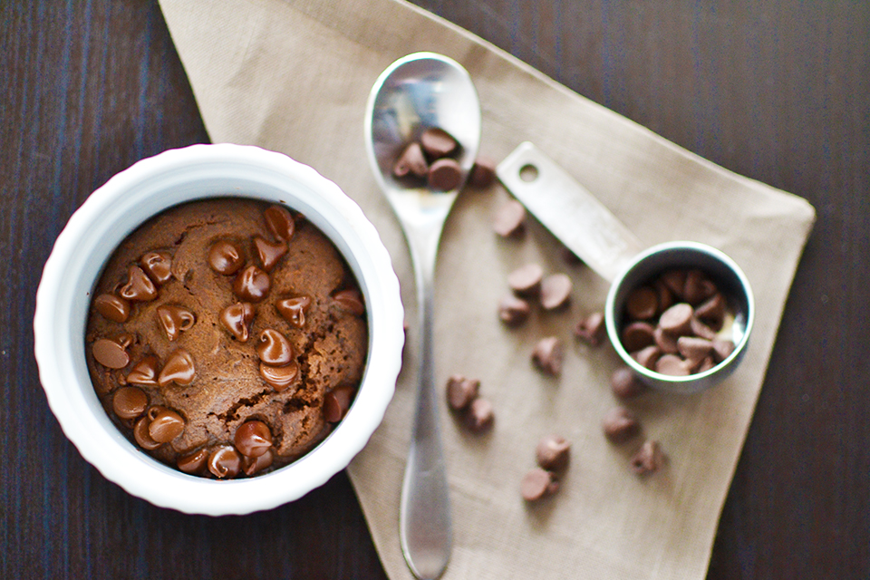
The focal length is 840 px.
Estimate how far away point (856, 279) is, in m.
0.265
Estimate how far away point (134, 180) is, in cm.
19.1
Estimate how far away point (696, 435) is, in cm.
25.7
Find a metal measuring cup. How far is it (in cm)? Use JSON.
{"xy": [626, 258], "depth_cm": 25.6}
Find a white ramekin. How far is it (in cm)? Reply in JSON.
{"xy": [129, 215], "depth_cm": 19.9}
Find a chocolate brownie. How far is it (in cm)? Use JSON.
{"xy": [227, 336], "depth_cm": 20.3}
